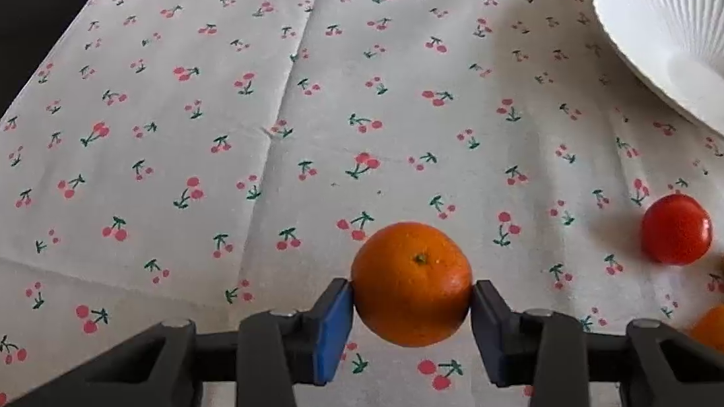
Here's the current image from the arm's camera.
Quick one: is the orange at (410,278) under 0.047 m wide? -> yep
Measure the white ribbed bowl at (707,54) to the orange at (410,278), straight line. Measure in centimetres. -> approximately 34.9 cm
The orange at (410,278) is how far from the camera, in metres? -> approximately 0.140 m
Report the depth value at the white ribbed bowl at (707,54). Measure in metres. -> approximately 0.349 m
